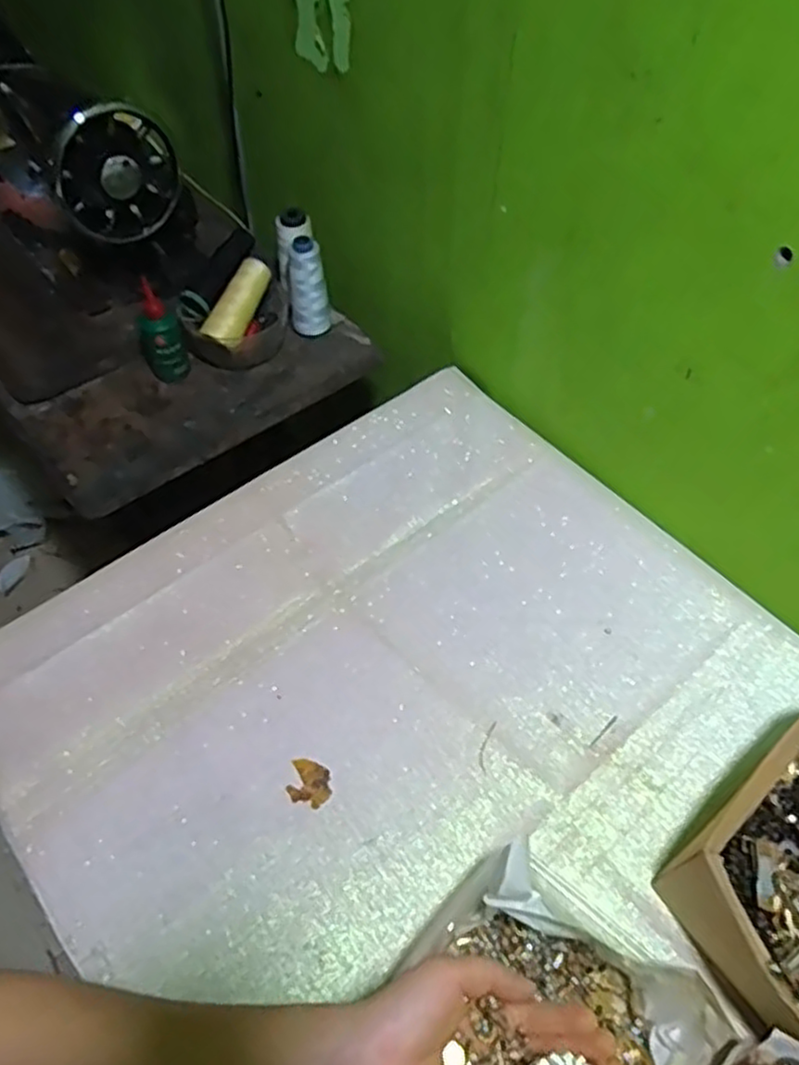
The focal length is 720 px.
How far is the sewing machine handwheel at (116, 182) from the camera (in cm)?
76.6
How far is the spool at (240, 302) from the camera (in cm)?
81.8
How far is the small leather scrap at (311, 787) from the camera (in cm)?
56.9
